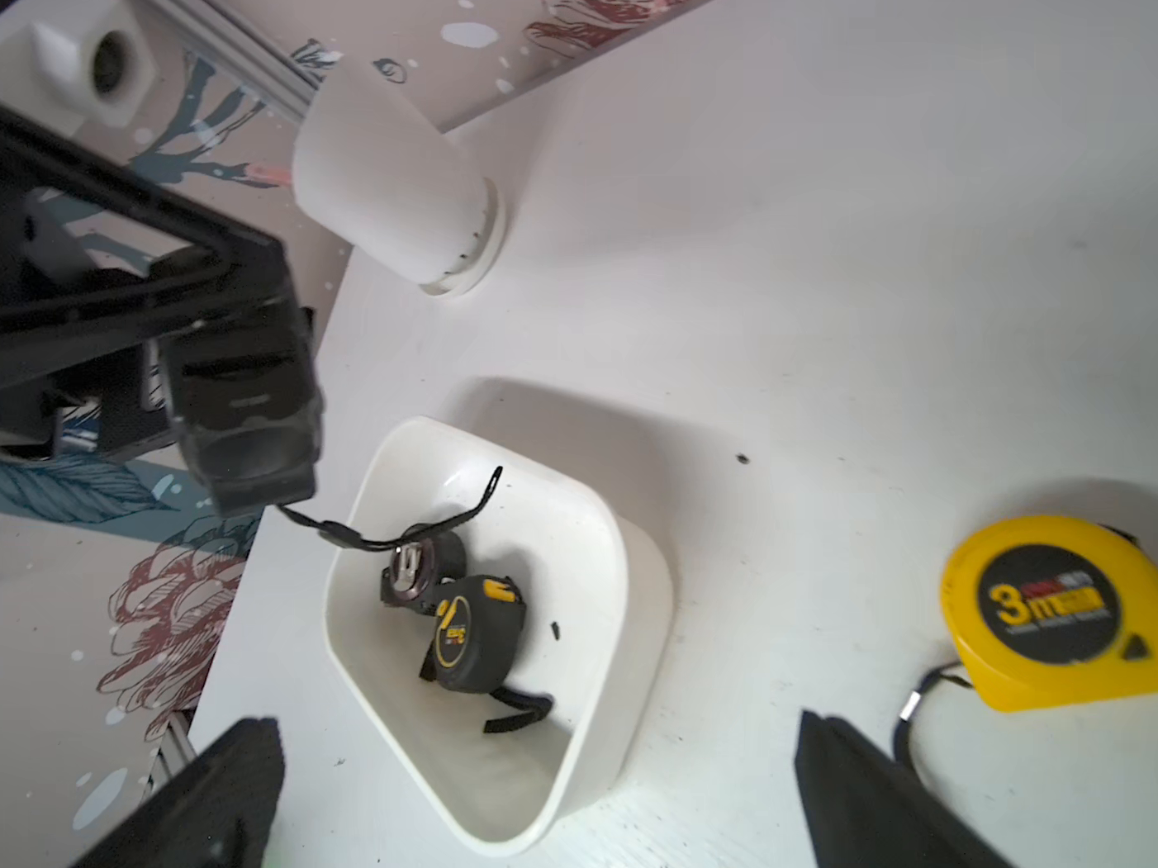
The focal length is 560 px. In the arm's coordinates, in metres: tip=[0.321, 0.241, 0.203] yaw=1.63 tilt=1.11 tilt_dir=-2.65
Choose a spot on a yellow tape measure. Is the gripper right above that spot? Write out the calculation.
Yellow tape measure: pixel (1061, 616)
Spot straight below the gripper: (843, 745)
Error right in the image ≈ 0.079 m
Error up in the image ≈ 0.034 m
Image right, in the arm's axes = (cos(yaw), sin(yaw)) = (cos(1.63), sin(1.63)) = (-0.059, 0.998)
Image up, in the arm's axes = (-sin(yaw), cos(yaw)) = (-0.998, -0.059)
Move = error right * image right + error up * image up = 0.079 * (-0.059, 0.998) + 0.034 * (-0.998, -0.059) = (-0.039, 0.077) m
New position = tip + move = (0.321, 0.241) + (-0.039, 0.077) = (0.282, 0.318) m
Length of the move = sqrt((-0.039)^2 + 0.077^2) = 0.086 m
Lined up (within 0.02 m)? 0.086 >= 0.02, so no
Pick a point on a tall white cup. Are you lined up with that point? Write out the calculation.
Tall white cup: pixel (392, 187)
Spot straight below the gripper: (843, 745)
Error right in the image ≈ -0.200 m
Error up in the image ≈ 0.342 m
Image right, in the arm's axes = (cos(yaw), sin(yaw)) = (cos(1.63), sin(1.63)) = (-0.059, 0.998)
Image up, in the arm's axes = (-sin(yaw), cos(yaw)) = (-0.998, -0.059)
Move = error right * image right + error up * image up = -0.200 * (-0.059, 0.998) + 0.342 * (-0.998, -0.059) = (-0.330, -0.220) m
New position = tip + move = (0.321, 0.241) + (-0.330, -0.220) = (-0.009, 0.021) m
Length of the move = sqrt((-0.330)^2 + (-0.220)^2) = 0.397 m
Lined up (within 0.02 m)? 0.397 >= 0.02, so no
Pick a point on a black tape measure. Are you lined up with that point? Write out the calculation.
Black tape measure: pixel (245, 418)
Spot straight below the gripper: (843, 745)
Error right in the image ≈ -0.065 m
Error up in the image ≈ 0.067 m
Image right, in the arm's axes = (cos(yaw), sin(yaw)) = (cos(1.63), sin(1.63)) = (-0.059, 0.998)
Image up, in the arm's axes = (-sin(yaw), cos(yaw)) = (-0.998, -0.059)
Move = error right * image right + error up * image up = -0.065 * (-0.059, 0.998) + 0.067 * (-0.998, -0.059) = (-0.063, -0.069) m
New position = tip + move = (0.321, 0.241) + (-0.063, -0.069) = (0.258, 0.172) m
Length of the move = sqrt((-0.063)^2 + (-0.069)^2) = 0.093 m
Lined up (within 0.02 m)? 0.093 >= 0.02, so no
